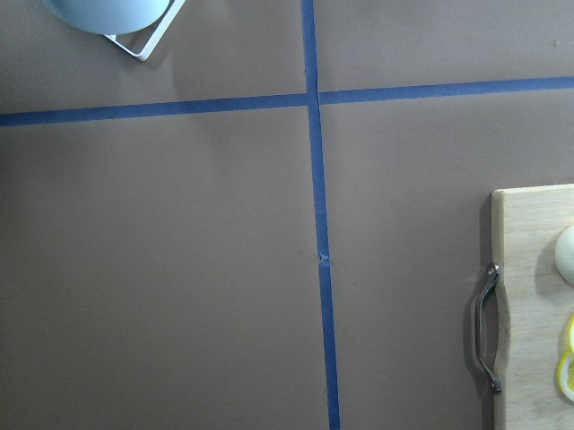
Point (191, 185) lies at roughly 33.8cm from the camera.
The scene depth at point (70, 195) is 33.3cm.
Point (225, 338) is at a depth of 35.3cm.
The distance between the lens and point (110, 402) is 35.2cm.
The direct distance between point (70, 195) and point (110, 402) works out to 17.7cm.
In camera coordinates, point (105, 72) has a depth of 32.4cm.
From the lens, point (23, 79) is about 32.1cm away.
Going straight from point (191, 185) to point (309, 225) covers 10.2cm.
